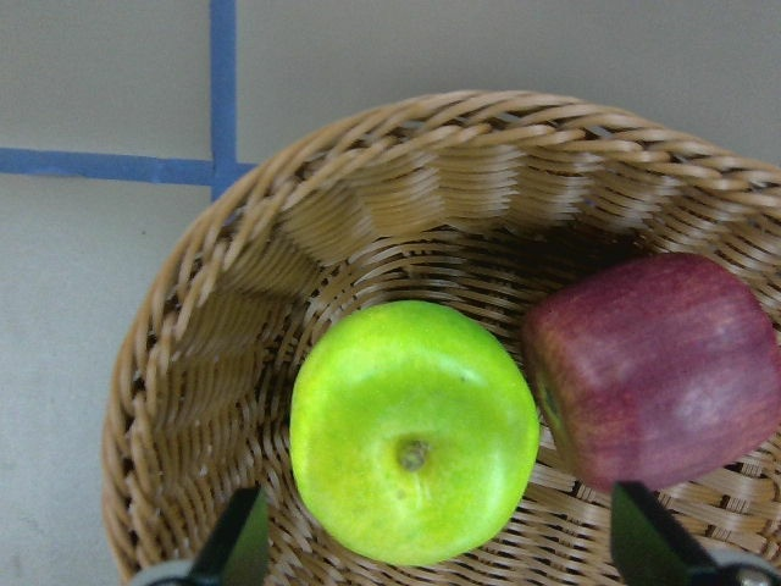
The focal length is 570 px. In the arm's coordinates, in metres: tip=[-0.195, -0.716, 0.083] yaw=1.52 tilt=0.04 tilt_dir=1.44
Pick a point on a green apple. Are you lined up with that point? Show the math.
Green apple: pixel (416, 424)
Going straight down, the gripper lands at: (433, 493)
Offset right in the image: about -0.005 m
Offset up in the image: about 0.021 m
Image right, in the arm's axes = (cos(yaw), sin(yaw)) = (cos(1.52), sin(1.52)) = (0.051, 0.999)
Image up, in the arm's axes = (-sin(yaw), cos(yaw)) = (-0.999, 0.051)
Move = offset right * image right + offset up * image up = -0.005 * (0.051, 0.999) + 0.021 * (-0.999, 0.051) = (-0.021, -0.004) m
Target = tip + move = (-0.195, -0.716) + (-0.021, -0.004) = (-0.216, -0.720) m
Distance to move = sqrt((-0.021)^2 + (-0.004)^2) = 0.021 m
Lined up (within 0.02 m)? 0.021 >= 0.02, so no
